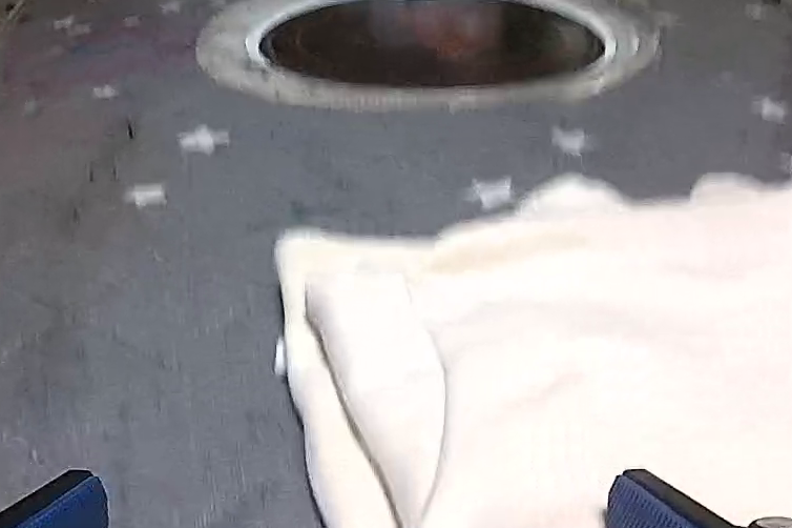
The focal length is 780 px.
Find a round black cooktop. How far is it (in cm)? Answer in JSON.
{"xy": [380, 41], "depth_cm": 51.5}
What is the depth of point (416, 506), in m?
0.17
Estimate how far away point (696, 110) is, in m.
0.40
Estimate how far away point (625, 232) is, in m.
0.25
